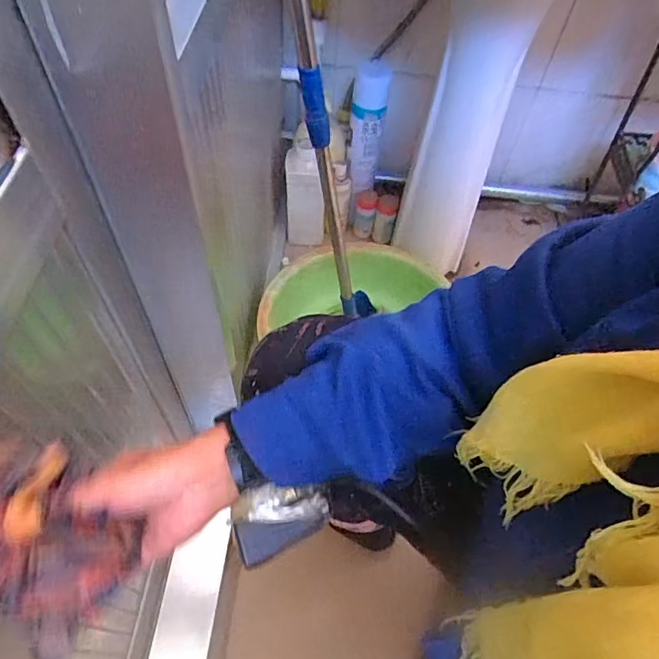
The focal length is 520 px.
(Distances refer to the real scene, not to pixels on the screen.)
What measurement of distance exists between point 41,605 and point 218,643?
50.5 centimetres

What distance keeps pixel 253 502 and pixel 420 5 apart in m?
0.931

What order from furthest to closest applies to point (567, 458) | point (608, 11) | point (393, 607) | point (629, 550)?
point (608, 11)
point (393, 607)
point (567, 458)
point (629, 550)

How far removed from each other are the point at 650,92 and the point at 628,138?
88mm

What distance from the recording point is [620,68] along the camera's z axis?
42.46 inches

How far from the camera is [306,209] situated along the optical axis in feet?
3.459

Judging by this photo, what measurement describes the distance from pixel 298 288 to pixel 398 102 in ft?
1.329

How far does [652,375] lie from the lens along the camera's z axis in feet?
0.705

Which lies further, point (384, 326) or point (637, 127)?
point (637, 127)

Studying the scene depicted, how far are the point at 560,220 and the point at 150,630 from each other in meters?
1.200

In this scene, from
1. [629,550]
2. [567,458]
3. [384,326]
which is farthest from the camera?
[384,326]

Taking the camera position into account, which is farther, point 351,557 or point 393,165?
point 393,165

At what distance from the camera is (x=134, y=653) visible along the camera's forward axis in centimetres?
64.4

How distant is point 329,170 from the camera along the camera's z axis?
1.012 metres

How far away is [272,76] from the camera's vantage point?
983mm

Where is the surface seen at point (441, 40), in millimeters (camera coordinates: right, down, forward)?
(213, -551, 991)

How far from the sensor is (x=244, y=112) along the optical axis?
102.5 cm

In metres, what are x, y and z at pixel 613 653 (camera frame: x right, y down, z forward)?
(0.091, 0.104, 0.167)

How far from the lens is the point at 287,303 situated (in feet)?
3.163

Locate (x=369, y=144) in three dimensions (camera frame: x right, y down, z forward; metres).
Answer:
(0.077, -0.355, 0.997)

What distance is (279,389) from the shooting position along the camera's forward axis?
389 millimetres

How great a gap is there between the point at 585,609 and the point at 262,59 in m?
0.965

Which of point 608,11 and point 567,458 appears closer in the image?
point 567,458
